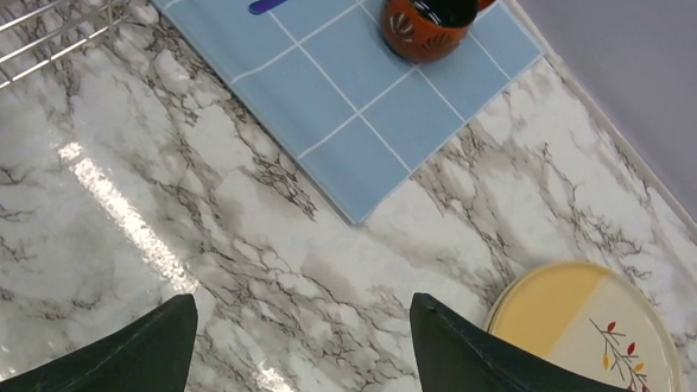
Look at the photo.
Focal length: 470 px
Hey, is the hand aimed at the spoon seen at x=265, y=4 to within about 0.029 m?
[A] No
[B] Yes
A

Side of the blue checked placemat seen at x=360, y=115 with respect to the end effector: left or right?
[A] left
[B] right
B

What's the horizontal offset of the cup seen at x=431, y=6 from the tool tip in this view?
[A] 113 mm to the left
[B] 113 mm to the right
B

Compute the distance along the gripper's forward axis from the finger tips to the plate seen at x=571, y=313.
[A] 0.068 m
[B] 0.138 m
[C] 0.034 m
B

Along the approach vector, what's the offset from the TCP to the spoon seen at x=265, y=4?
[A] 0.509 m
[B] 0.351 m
B

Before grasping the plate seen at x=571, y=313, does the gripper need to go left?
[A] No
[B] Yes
A

